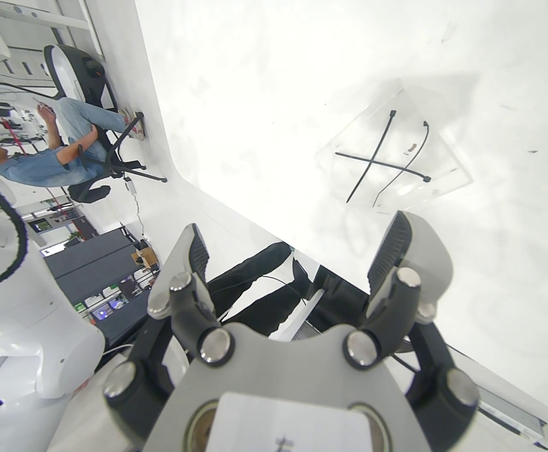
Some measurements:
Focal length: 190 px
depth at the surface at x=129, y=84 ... 173.1 cm
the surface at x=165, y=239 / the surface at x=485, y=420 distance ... 384.7 cm
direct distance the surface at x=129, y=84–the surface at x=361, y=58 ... 240.4 cm
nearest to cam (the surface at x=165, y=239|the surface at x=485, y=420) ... the surface at x=485, y=420
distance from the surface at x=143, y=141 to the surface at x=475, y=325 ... 273.8 cm
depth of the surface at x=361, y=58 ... 17.3 cm
